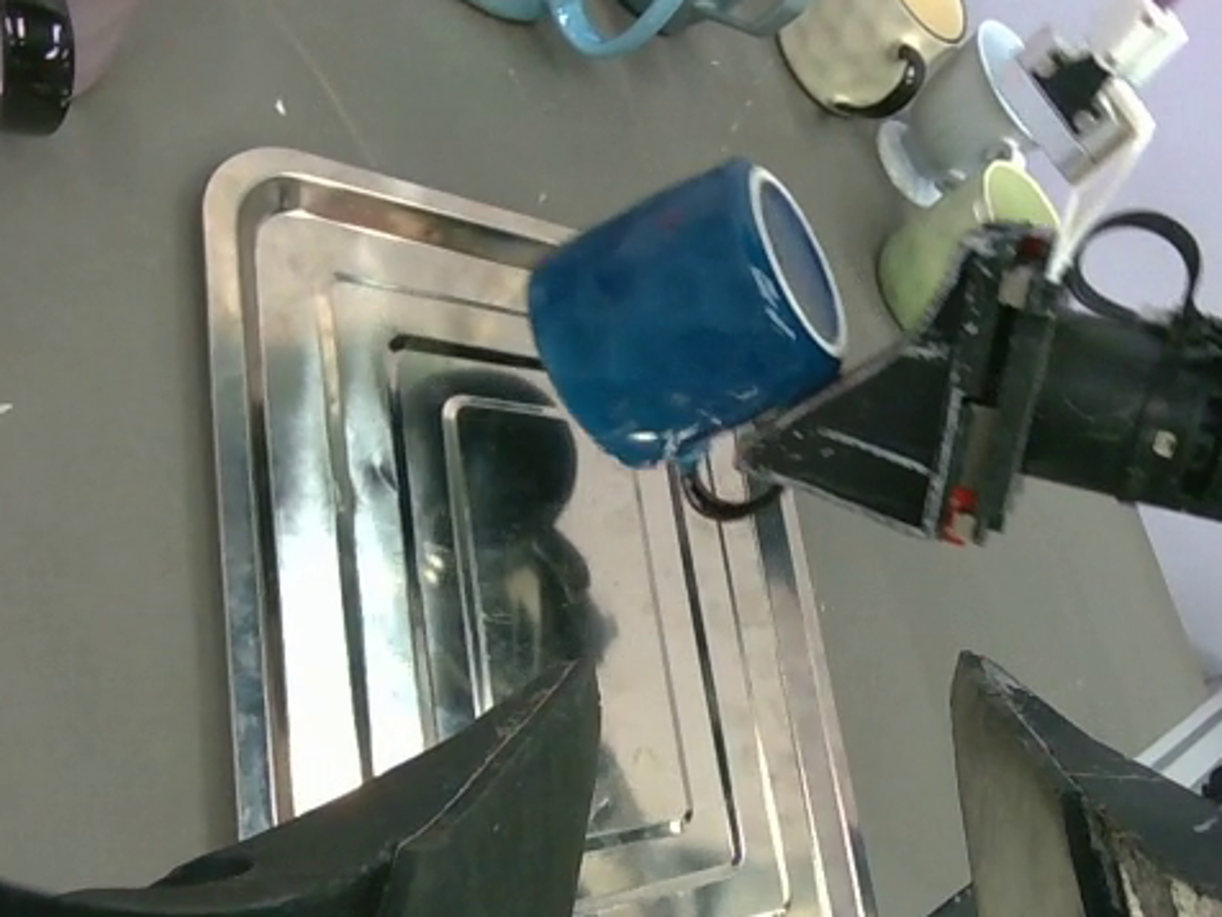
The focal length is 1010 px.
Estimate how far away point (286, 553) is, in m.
0.328
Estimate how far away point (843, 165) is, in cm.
63.5
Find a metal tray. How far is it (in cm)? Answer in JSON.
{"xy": [430, 538], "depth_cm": 36.5}
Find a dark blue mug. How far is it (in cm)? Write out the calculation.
Pixel: (686, 319)
Opposite edges: (629, 208), (745, 422)
Size in the image = sqrt((745 - 629)^2 + (422 - 208)^2) = 243 px
Real size: about 8.0 cm
Depth = focal length * real size / size in the image = 1010 * 8.0 / 243 = 33.3 cm
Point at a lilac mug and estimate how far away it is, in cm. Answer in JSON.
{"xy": [29, 11], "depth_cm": 25.0}
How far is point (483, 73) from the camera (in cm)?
45.1
